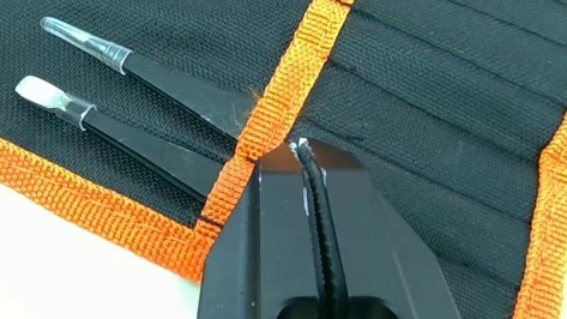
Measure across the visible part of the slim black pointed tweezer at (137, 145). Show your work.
Actual size ≈ 5.2 cm
Endpoints: (16, 85), (214, 184)
Apparent size = sqrt((214 - 16)^2 + (184 - 85)^2) = 221 px
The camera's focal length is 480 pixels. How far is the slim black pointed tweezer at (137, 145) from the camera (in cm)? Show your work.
Distance = focal length * actual size / apparent size = 480 * 5.2 / 221 = 11.3 cm
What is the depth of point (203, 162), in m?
0.105
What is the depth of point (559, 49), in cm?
12.0
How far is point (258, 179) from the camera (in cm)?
7.9
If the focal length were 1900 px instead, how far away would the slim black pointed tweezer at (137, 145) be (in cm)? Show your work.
Distance = focal length * actual size / apparent size = 1900 * 5.2 / 221 = 44.7 cm
